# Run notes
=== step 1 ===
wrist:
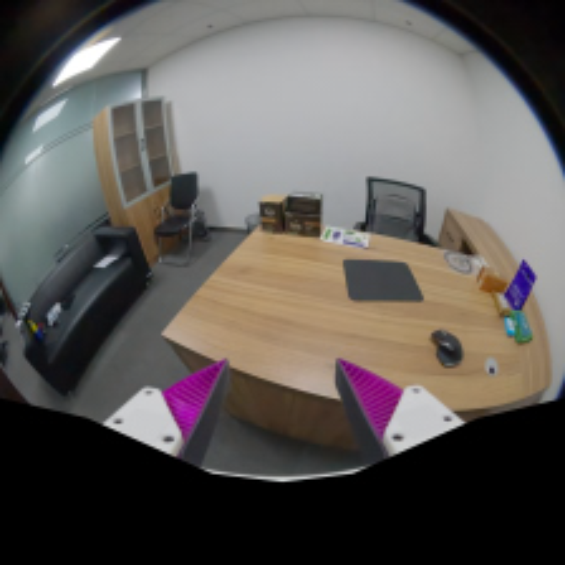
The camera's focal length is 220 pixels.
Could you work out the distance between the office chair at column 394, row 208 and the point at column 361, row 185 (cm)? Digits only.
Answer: 77
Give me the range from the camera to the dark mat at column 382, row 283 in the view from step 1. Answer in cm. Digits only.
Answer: 67
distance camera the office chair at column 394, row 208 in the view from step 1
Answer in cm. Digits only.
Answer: 116
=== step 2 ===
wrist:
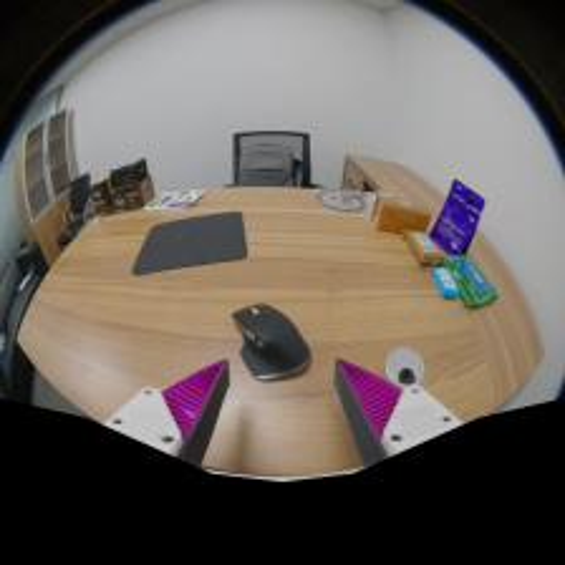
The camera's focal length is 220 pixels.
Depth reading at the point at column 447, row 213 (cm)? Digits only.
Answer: 45
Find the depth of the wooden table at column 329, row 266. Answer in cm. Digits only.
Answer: 42
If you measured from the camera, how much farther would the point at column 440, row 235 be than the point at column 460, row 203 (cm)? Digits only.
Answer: 9
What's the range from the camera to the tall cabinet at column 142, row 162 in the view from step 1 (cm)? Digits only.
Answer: 161
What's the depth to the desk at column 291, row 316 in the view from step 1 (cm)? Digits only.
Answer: 59
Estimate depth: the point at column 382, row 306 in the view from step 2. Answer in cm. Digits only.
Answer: 35
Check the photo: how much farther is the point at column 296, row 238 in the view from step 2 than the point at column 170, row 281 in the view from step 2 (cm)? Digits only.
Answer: 10
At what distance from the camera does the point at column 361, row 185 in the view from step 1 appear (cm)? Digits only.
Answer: 179
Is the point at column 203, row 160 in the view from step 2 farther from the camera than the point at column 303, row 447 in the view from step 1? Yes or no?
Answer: Yes
